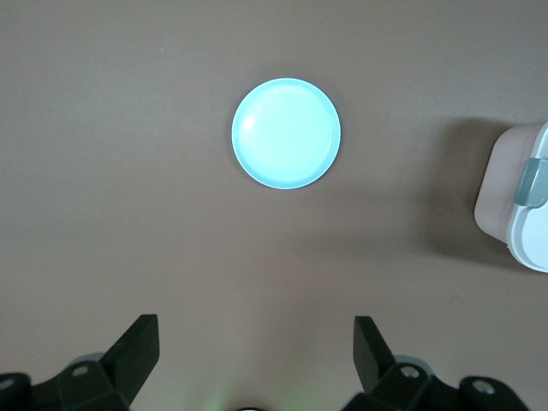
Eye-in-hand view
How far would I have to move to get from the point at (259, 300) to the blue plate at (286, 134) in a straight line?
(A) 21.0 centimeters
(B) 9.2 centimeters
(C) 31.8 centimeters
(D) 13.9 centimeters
C
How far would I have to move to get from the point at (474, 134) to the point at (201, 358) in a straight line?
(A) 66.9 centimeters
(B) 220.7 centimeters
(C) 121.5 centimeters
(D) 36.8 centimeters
A
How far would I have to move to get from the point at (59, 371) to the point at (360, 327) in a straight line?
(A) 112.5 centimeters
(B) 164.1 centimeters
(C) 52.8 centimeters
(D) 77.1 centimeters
D
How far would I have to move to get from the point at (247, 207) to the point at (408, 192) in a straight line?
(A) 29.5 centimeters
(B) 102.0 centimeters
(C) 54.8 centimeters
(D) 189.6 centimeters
A
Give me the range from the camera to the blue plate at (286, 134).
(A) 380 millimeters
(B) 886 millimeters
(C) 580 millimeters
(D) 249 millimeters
C
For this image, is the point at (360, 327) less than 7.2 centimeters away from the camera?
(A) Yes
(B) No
B
